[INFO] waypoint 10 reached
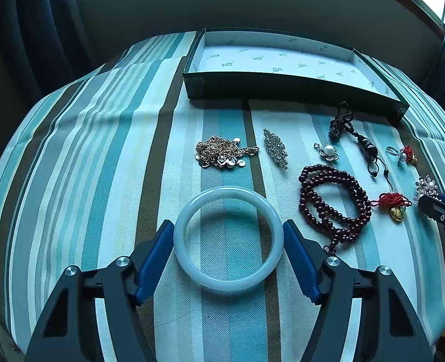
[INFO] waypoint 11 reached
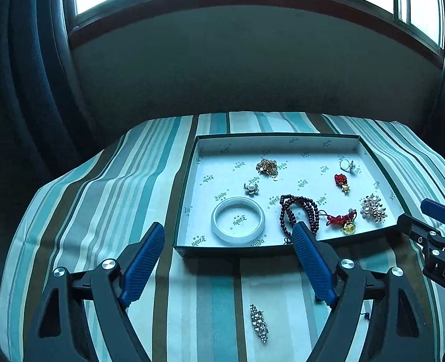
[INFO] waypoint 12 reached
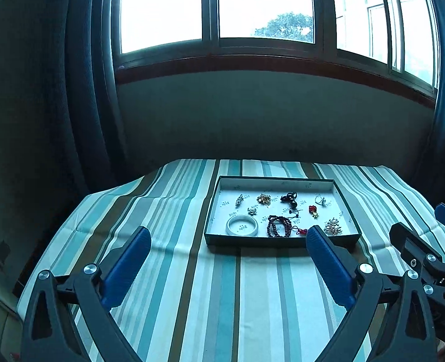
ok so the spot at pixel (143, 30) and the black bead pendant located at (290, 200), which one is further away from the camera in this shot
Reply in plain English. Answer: Of the two, the spot at pixel (143, 30) and the black bead pendant located at (290, 200), the farther is the spot at pixel (143, 30).
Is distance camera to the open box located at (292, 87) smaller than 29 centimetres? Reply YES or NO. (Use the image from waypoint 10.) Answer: YES
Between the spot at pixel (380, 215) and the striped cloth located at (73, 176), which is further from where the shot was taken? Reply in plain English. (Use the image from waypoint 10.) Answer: Between the spot at pixel (380, 215) and the striped cloth located at (73, 176), the one that lies farther from the camera is the striped cloth located at (73, 176).
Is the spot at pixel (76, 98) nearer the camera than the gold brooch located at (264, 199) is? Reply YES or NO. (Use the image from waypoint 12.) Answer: NO
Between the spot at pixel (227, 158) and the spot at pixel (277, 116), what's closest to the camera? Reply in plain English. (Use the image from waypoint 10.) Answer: Between the spot at pixel (277, 116) and the spot at pixel (227, 158), the nearer to the camera turns out to be the spot at pixel (227, 158).
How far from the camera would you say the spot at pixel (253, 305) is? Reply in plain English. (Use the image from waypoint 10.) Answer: Relative to the camera, the spot at pixel (253, 305) sits at a depth of 10.3 centimetres.
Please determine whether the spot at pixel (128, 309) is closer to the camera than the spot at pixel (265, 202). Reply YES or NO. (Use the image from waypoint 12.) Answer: YES
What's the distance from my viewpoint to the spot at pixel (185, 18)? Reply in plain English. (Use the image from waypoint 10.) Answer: The spot at pixel (185, 18) has a depth from the camera of 53.2 centimetres.
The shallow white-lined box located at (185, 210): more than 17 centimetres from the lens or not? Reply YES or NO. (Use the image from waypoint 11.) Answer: YES
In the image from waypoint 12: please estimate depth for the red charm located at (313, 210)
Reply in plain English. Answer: The distance from the camera to the red charm located at (313, 210) is 42.8 centimetres.
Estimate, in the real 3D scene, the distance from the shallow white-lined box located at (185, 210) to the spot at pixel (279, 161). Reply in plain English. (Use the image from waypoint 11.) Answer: In the real scene, the shallow white-lined box located at (185, 210) and the spot at pixel (279, 161) are separated by 18.1 centimetres, point to point.
